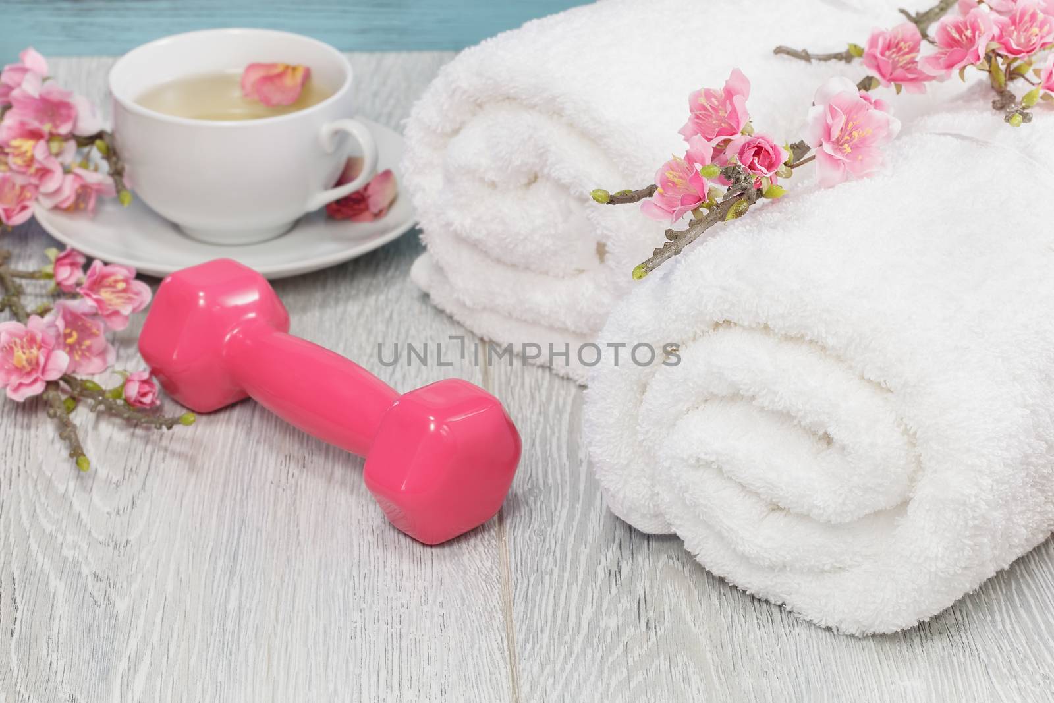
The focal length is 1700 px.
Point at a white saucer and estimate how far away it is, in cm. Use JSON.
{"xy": [265, 256], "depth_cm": 70.5}
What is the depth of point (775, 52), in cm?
61.9
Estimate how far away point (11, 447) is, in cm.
61.7
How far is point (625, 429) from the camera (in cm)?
56.2
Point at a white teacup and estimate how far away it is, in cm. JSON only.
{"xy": [236, 152], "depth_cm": 67.0}
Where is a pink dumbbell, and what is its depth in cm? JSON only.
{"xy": [332, 398], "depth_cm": 58.8}
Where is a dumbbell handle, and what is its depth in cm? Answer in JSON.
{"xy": [309, 386], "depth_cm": 59.5}
